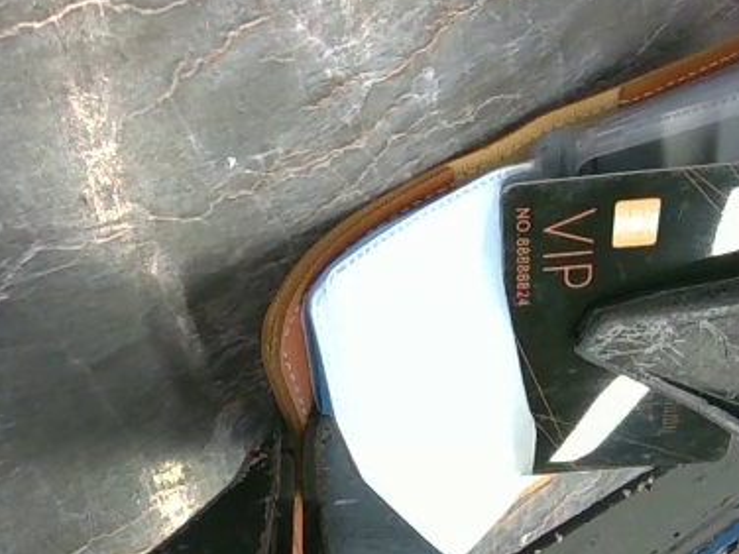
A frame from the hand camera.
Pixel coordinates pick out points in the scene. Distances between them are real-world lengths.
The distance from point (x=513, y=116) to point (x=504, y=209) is 19 millimetres.
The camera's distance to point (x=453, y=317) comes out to 162 millimetres.
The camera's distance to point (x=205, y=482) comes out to 144 millimetres.
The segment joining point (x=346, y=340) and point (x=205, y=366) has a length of 27 millimetres.
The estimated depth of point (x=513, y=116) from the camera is 162 millimetres.
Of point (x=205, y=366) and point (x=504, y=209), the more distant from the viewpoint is point (x=504, y=209).
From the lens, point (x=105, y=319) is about 121 millimetres away.
